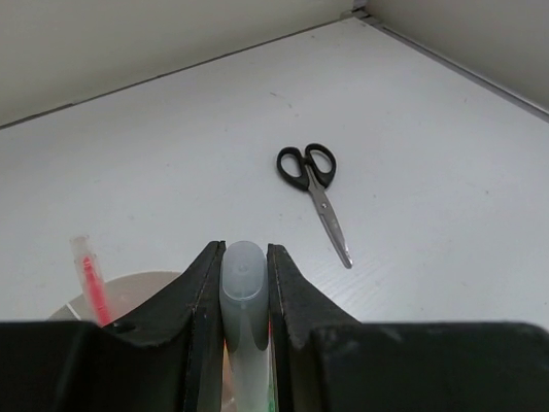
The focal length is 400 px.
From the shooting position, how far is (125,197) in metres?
0.40

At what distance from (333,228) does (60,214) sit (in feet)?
0.86

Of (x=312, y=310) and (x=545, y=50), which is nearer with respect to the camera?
(x=312, y=310)

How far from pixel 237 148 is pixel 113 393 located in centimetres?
42.2

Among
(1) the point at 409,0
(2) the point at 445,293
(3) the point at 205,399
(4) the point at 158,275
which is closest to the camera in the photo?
(3) the point at 205,399

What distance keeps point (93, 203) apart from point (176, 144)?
0.12 meters

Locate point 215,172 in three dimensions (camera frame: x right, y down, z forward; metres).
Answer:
(-0.063, -0.036, 0.430)

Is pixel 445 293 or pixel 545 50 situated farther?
pixel 545 50

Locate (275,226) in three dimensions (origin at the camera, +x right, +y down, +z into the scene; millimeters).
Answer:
(1, 19, 385)

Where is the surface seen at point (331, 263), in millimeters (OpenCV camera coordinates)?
(50, 51, 360)

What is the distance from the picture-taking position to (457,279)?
0.36m

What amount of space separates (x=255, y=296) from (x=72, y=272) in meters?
0.29

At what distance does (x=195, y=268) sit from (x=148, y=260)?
0.840ft

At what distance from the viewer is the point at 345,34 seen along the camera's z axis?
0.66 metres

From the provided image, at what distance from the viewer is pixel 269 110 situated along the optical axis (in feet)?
1.66

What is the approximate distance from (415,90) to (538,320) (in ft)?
1.11

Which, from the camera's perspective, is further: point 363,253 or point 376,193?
point 376,193

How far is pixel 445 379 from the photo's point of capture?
0.03 metres

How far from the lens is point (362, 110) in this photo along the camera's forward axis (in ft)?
1.70

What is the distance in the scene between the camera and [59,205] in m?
0.39

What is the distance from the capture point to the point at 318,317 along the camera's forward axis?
0.263 ft

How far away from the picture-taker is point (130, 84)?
0.55 m

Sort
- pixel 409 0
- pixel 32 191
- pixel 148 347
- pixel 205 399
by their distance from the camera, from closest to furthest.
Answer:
pixel 148 347, pixel 205 399, pixel 32 191, pixel 409 0
